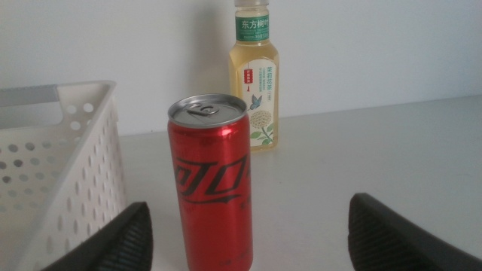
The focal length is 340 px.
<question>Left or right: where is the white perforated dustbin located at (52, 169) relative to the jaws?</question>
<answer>left</answer>
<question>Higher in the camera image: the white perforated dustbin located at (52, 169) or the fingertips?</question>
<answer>the white perforated dustbin located at (52, 169)</answer>
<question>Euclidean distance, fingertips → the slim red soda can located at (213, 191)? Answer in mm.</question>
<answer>116 mm</answer>
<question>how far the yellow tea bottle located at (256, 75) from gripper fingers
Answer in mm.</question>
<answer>319 mm</answer>
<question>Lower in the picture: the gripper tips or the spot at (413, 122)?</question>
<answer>the gripper tips</answer>
